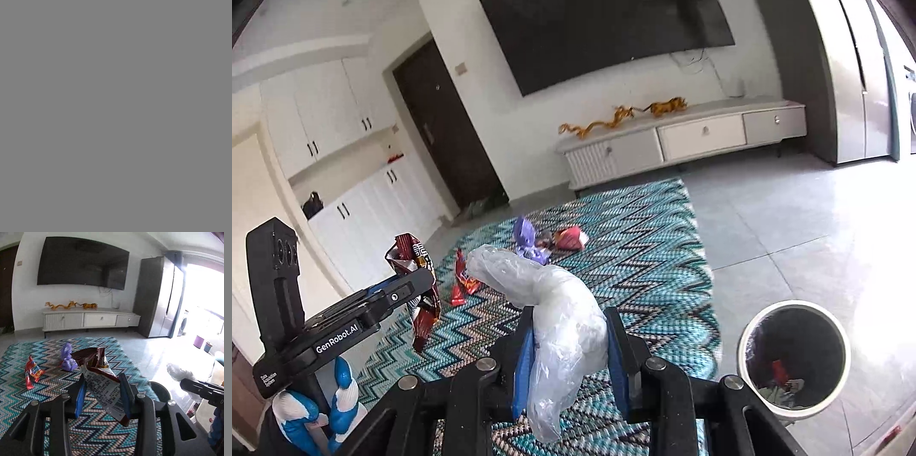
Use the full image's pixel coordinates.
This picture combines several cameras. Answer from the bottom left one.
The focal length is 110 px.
1. farther from camera: the zigzag teal rug at [18, 395] than the dark brown snack wrapper at [103, 380]? (yes/no)
Yes
2. Tell me which of the purple wrapper at [68, 358] and the grey fridge at [156, 297] sits nearer to the lens.
The purple wrapper
3. How much farther off is the white TV cabinet at [91, 319] than the red wrapper at [33, 371]? I need it in centimetres.
138.9 centimeters
4. Am I right that the spot at [89, 413] is closer to the camera than the wall TV at [82, 263], or not? (yes/no)
Yes
5. Camera-to-spot at [34, 380] range? I need it in centimetres.
23.4 centimeters
6. Give the 3D distance separating the red wrapper at [33, 371] and the spot at [129, 289]. I need it in centimetres.
221.6 centimeters
7. Which one is closer up, the spot at [129, 289] or the spot at [47, 267]?
The spot at [47, 267]
8. Give the depth of the spot at [75, 399] relative to the camera. I need it in centimetres.
7.2 centimeters
